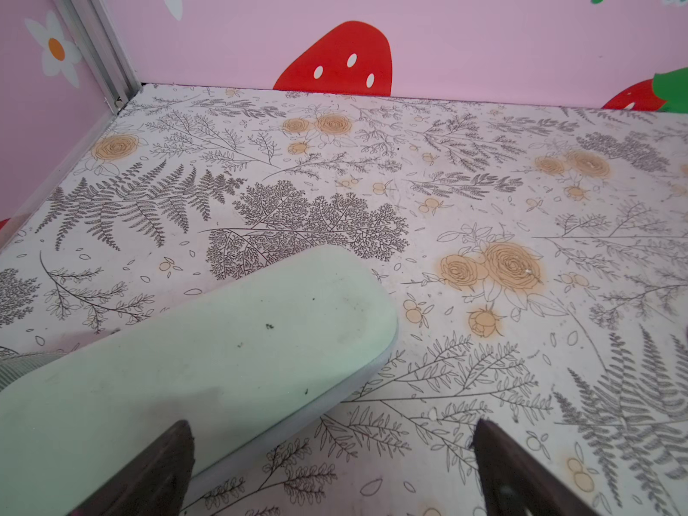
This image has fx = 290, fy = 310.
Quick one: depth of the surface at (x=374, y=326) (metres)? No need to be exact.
0.14 metres
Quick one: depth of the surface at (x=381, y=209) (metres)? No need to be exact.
0.25 metres
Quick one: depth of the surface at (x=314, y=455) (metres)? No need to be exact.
0.14 metres
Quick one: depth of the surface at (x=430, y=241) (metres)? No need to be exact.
0.23 metres
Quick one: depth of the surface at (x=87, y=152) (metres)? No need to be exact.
0.27 metres
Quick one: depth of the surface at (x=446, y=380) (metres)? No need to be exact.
0.17 metres
